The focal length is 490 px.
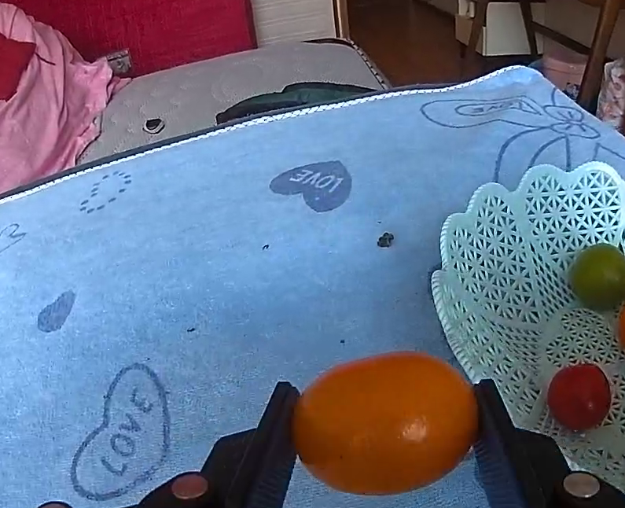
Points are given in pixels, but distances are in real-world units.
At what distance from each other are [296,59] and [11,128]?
1.141 m

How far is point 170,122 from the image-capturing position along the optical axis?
1.506 metres

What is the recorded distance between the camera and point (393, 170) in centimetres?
37.1

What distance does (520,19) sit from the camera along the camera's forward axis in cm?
238.8

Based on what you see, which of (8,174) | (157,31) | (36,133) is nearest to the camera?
(8,174)

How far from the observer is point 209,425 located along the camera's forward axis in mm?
224

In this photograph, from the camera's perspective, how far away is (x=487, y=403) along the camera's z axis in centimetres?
10.2

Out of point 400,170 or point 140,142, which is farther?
point 140,142

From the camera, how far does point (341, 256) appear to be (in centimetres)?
30.3

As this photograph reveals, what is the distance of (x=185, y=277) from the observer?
312 millimetres

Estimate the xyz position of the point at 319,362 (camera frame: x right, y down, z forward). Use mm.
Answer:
(3, 55, 244)

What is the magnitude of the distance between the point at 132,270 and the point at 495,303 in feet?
0.793

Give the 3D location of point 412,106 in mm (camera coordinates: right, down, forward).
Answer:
(98, -150, 468)

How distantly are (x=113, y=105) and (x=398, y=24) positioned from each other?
290.0 centimetres

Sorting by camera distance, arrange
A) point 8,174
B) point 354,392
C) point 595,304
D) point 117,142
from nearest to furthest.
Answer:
point 354,392
point 595,304
point 8,174
point 117,142

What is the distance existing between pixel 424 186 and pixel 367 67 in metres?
1.501

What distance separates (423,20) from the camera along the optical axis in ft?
12.838

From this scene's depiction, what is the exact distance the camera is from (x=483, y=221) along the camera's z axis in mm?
234

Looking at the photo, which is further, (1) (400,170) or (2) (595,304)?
(1) (400,170)

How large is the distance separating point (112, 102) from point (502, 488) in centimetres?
210.9

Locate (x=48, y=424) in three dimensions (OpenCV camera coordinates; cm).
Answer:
(-15.4, 9.3, 23.4)

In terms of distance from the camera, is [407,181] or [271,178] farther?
[271,178]

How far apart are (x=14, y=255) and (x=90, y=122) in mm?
1497
